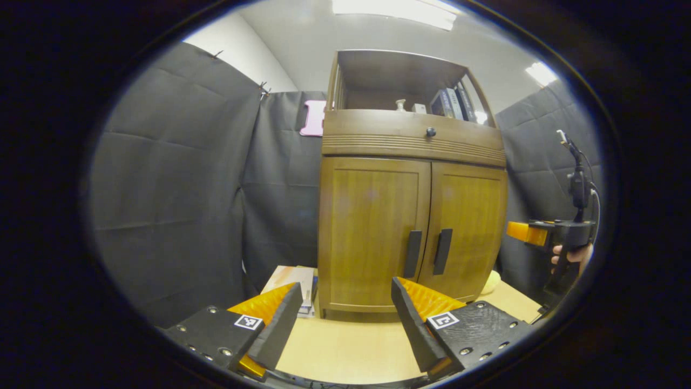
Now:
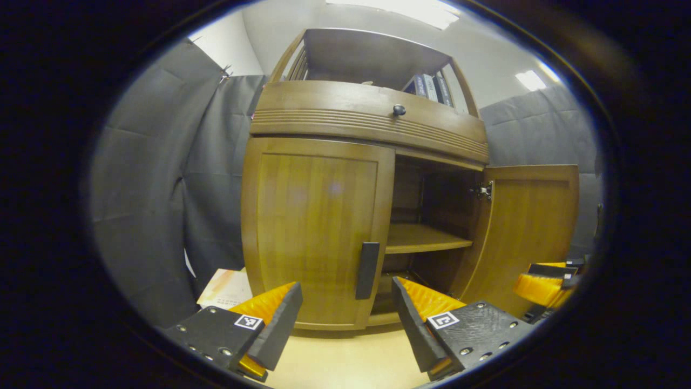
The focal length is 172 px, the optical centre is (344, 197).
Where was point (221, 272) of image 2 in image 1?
[281, 268]
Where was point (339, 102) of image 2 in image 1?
[386, 128]
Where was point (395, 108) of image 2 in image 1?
[428, 130]
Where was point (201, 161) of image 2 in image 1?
[257, 172]
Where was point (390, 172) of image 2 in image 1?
[428, 180]
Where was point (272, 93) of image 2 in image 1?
[333, 121]
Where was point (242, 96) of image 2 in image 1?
[287, 113]
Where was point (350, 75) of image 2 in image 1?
[382, 92]
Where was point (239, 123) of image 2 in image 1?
[290, 138]
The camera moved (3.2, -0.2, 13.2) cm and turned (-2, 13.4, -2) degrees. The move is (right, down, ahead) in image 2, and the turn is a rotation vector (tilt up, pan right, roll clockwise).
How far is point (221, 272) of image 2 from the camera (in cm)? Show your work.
Match in image 1: (281, 268)
Lens distortion: too large to triangulate
Estimated depth ~ 51.7 cm
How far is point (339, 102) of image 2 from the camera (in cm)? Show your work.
Match in image 1: (386, 128)
Lens distortion: too large to triangulate
Estimated depth ~ 31.9 cm
